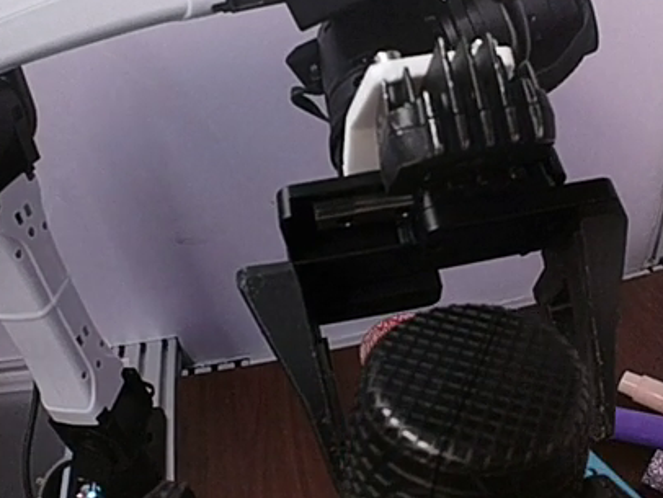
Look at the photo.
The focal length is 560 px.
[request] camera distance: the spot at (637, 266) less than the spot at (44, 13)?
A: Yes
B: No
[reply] B
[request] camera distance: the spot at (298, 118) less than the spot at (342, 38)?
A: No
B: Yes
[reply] A
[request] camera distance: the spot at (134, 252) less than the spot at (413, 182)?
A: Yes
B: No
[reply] B
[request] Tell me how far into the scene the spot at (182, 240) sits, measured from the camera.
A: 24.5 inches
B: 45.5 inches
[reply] A
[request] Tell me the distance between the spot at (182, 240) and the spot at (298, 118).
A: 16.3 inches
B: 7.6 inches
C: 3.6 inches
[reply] B
